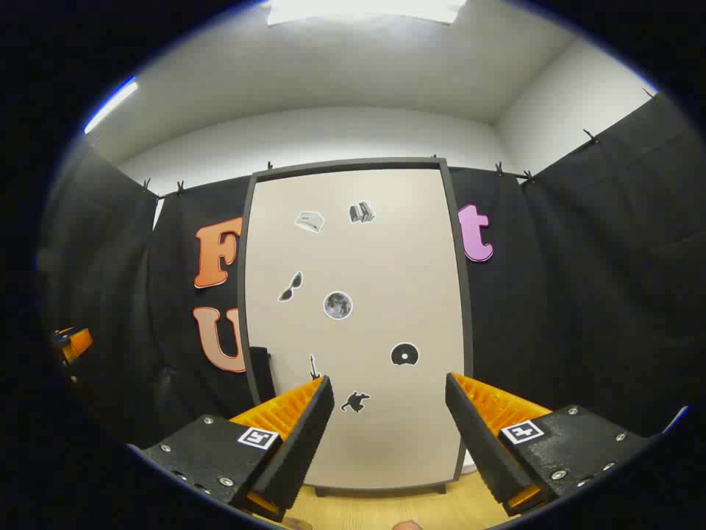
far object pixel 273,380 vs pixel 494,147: Pixel 494,147.
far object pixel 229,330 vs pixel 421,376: Pixel 229,330.
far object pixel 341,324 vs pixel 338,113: Pixel 338,113.
